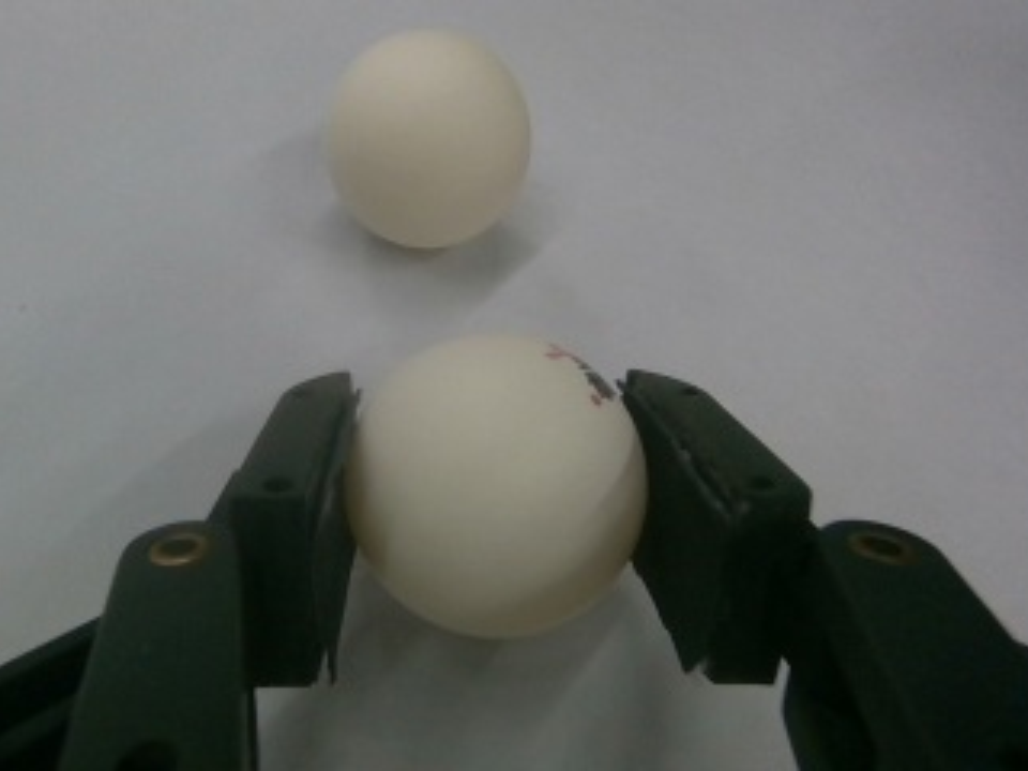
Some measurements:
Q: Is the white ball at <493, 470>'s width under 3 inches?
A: yes
